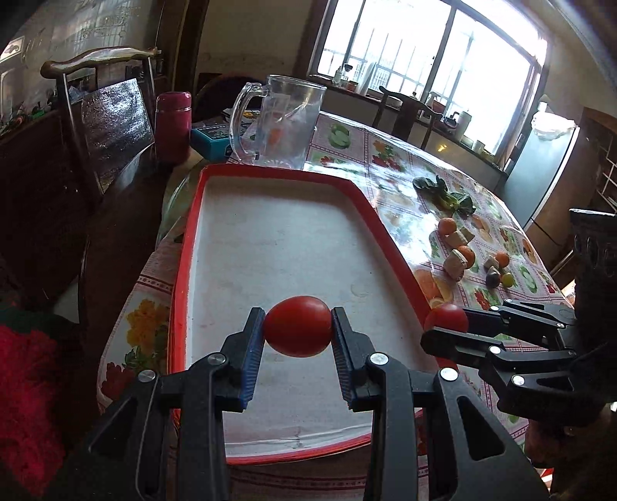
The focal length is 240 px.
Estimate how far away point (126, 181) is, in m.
0.32
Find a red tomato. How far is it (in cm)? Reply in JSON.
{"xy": [299, 324], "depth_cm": 10.4}
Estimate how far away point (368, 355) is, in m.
0.08
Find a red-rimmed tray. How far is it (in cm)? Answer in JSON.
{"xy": [268, 235], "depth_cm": 24.9}
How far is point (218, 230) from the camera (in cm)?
23.7
